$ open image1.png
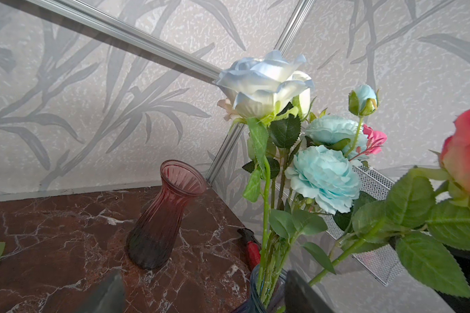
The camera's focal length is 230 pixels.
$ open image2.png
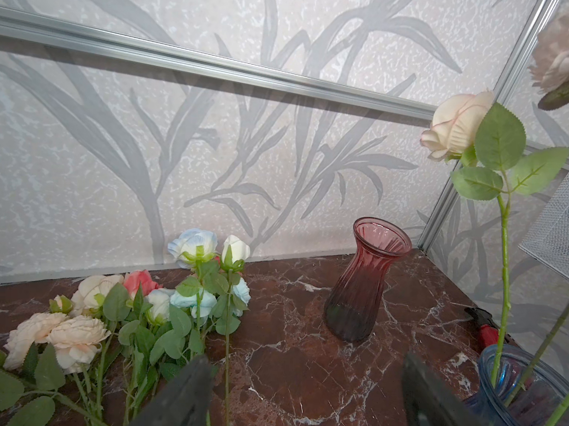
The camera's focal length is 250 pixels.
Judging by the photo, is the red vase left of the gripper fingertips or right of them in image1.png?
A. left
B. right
A.
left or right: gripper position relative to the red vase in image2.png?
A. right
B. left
B.
